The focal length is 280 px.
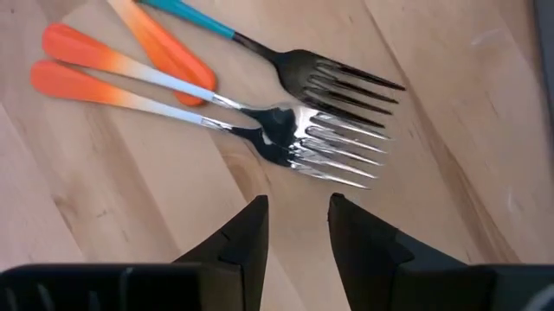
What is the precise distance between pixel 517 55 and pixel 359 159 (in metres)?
0.079

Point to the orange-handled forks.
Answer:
(322, 149)

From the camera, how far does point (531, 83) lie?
0.389 ft

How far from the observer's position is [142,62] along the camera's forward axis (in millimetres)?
138

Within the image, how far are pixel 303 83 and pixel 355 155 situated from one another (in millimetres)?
40

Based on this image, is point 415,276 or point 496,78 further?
point 496,78

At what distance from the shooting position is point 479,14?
12.0cm

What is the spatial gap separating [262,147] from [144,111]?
62mm

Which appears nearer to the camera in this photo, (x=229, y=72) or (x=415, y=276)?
(x=415, y=276)

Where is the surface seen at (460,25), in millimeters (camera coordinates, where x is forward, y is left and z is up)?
(121, -81, 57)

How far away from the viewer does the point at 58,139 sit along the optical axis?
0.144m

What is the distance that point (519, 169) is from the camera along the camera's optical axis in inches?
4.73

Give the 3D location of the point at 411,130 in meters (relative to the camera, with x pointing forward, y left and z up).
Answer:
(0.125, -0.061, 0.012)

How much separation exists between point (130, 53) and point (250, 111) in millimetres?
68

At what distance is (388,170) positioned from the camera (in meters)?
0.126

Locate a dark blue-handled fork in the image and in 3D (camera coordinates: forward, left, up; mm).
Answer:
(333, 79), at (126, -26, 35)

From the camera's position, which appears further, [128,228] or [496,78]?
[128,228]

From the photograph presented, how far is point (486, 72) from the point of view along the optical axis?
12.0cm

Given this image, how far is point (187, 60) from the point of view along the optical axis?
132 mm
